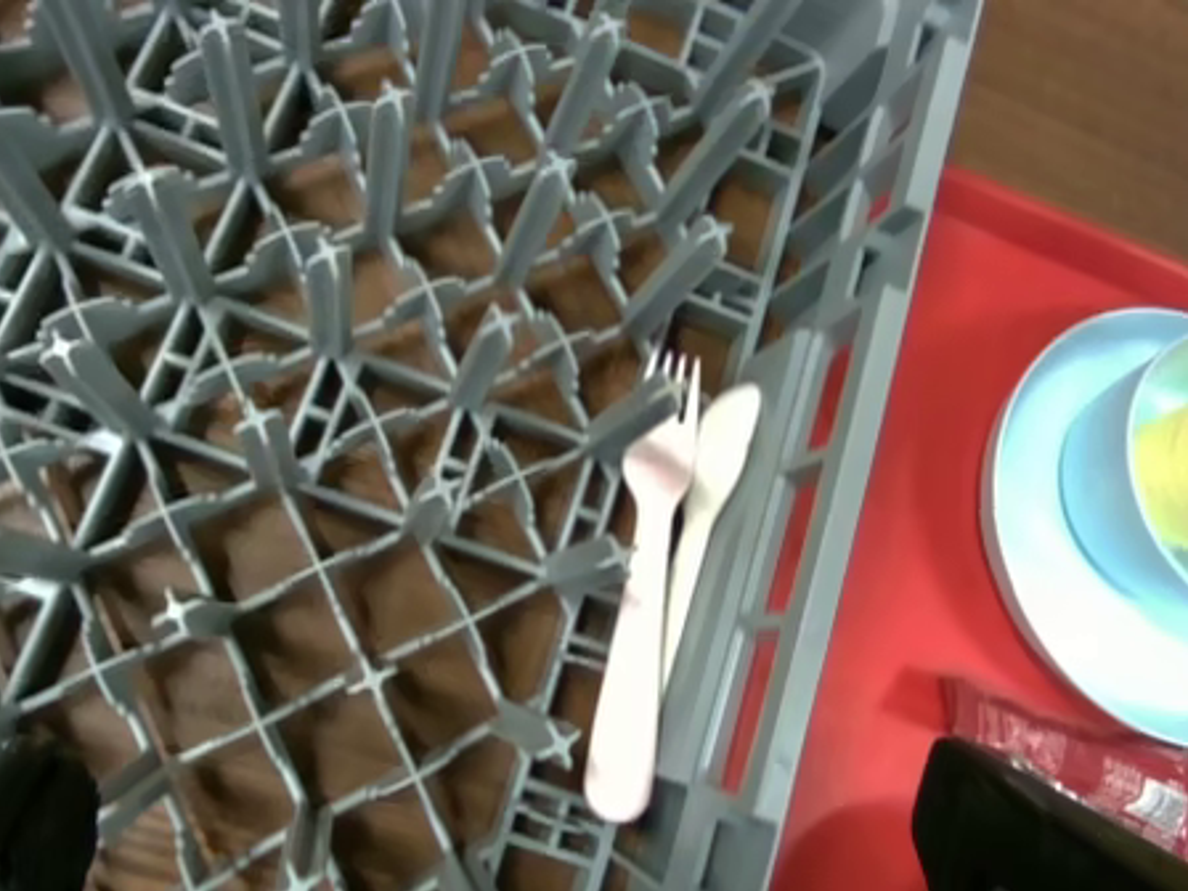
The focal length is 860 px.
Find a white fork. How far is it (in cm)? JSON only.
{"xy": [658, 454], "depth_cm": 30.5}
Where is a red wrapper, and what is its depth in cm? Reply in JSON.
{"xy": [1130, 778], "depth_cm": 34.1}
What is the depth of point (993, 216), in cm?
38.6
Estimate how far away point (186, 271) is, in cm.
27.8
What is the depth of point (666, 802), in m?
0.275
